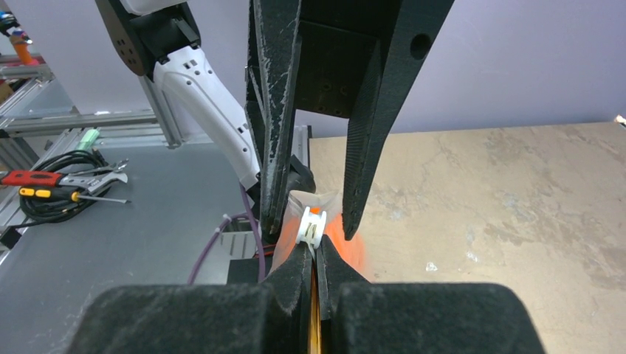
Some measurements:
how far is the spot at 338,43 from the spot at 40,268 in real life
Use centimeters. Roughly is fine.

approx. 62 centimeters

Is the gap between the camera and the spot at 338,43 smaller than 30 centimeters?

yes

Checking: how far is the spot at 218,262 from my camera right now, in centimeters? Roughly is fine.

approx. 50 centimeters

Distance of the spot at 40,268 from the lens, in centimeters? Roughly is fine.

approx. 51 centimeters

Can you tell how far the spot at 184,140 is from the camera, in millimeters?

approx. 730 millimeters

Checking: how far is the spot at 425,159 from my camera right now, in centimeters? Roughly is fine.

approx. 66 centimeters

